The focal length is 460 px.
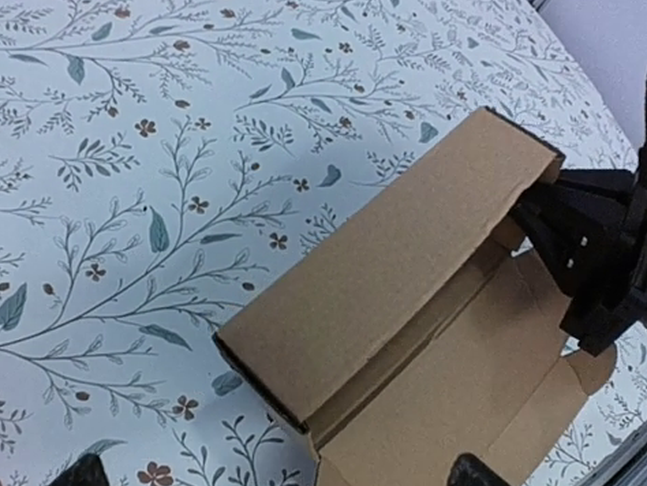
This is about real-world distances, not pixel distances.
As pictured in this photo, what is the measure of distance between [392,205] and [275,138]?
0.199 metres

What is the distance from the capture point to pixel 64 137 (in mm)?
305

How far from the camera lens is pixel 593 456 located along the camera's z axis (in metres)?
0.349

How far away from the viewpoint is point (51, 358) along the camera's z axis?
23.9 centimetres

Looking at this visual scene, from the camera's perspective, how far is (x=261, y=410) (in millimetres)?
274

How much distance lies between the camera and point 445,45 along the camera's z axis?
1.765 feet

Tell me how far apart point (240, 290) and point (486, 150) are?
17.9 centimetres

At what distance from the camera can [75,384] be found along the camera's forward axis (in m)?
0.239

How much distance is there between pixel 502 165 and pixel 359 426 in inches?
6.00

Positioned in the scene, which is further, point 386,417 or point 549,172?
point 386,417

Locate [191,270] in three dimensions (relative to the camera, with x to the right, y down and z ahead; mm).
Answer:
(-87, 19, 298)

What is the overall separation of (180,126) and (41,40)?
6.52 inches

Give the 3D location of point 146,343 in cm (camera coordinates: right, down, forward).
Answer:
(-10.8, 6.2, 26.6)

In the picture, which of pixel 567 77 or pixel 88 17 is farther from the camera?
pixel 567 77

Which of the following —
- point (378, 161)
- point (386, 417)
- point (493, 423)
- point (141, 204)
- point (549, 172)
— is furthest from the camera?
point (378, 161)

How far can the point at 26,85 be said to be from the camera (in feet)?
1.021

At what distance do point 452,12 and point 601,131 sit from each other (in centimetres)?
28.3

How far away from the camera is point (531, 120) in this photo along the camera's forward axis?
532mm

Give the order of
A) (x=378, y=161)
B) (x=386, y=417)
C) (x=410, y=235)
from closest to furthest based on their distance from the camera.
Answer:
(x=410, y=235) → (x=386, y=417) → (x=378, y=161)

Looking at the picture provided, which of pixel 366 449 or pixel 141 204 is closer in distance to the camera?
pixel 366 449

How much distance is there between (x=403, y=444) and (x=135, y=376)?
162mm

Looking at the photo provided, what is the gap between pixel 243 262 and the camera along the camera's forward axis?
31.4 centimetres

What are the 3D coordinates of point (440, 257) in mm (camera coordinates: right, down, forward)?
(47, 6, 182)
